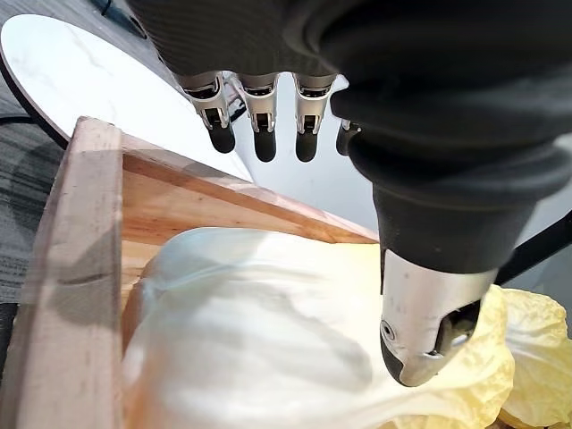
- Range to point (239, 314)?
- 8.7 centimeters.
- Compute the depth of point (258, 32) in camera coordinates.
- 7.4 centimeters.
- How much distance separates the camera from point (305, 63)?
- 9.4 centimeters.
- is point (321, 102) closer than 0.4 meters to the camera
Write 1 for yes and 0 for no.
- 1
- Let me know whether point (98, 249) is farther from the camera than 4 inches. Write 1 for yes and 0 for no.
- 0
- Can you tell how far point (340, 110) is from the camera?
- 6.4 centimeters.
